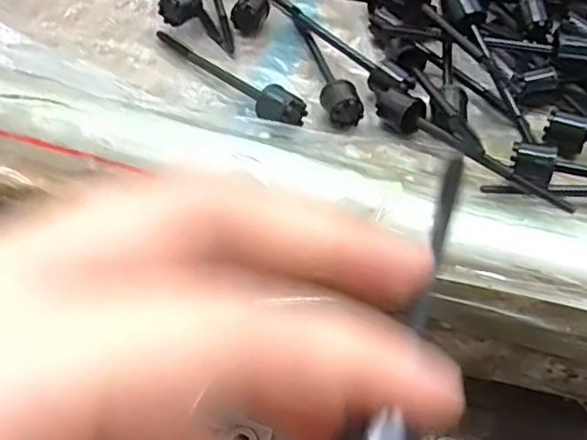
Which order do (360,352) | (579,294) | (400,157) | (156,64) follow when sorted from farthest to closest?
(156,64) > (400,157) > (579,294) > (360,352)

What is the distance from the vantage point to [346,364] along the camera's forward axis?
0.094m

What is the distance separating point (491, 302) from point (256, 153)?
3.65 inches

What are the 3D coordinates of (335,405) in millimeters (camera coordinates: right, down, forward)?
(6, 28, 94)

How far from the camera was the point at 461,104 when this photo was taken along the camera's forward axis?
0.250 meters

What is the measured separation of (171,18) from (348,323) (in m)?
0.218

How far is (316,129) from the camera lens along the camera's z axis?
0.800 ft

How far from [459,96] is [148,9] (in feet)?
0.487

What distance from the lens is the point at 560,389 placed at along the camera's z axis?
0.275 m

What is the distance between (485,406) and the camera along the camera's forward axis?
9.87 inches

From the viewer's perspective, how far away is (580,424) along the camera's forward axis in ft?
0.834

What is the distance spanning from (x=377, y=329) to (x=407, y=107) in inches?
6.00

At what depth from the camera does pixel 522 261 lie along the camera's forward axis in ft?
0.638

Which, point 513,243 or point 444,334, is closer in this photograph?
point 513,243

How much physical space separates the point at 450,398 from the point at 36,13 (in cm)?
26.1

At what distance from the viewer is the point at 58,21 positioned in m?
0.285

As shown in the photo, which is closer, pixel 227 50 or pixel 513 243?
pixel 513 243

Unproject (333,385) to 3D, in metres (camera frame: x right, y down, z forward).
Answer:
(0.006, 0.025, 0.092)

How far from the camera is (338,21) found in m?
0.307

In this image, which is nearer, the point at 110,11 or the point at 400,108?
the point at 400,108

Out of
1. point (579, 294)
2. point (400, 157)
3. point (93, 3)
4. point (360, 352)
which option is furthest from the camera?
point (93, 3)

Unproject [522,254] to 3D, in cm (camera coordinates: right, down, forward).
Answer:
(7.3, 1.1, 19.5)

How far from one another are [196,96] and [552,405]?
196 mm
